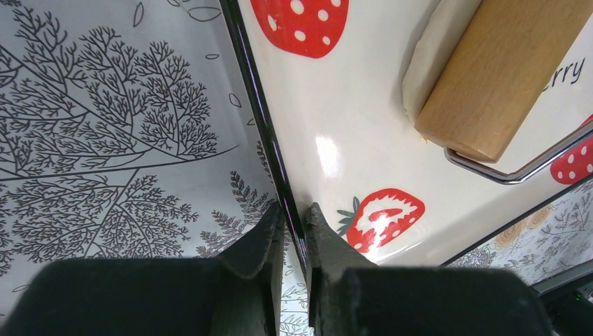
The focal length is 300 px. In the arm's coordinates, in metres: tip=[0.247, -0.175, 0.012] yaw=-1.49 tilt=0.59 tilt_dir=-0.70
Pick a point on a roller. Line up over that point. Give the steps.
Roller: at (500, 67)
Spot straight below the gripper: (293, 209)
Offset right in the image ≈ 0.088 m
Offset up in the image ≈ 0.066 m
Image right, in the arm's axes = (cos(yaw), sin(yaw)) = (cos(-1.49), sin(-1.49)) = (0.081, -0.997)
Image up, in the arm's axes = (-sin(yaw), cos(yaw)) = (0.997, 0.081)
Move = offset right × image right + offset up × image up = 0.088 × (0.081, -0.997) + 0.066 × (0.997, 0.081) = (0.073, -0.082) m
New position = tip + move = (0.247, -0.175) + (0.073, -0.082) = (0.320, -0.257) m
Distance to move = √(0.073² + (-0.082)²) = 0.110 m
Lined up before moving (within 0.02 m)? 0.110 ≥ 0.02, so no
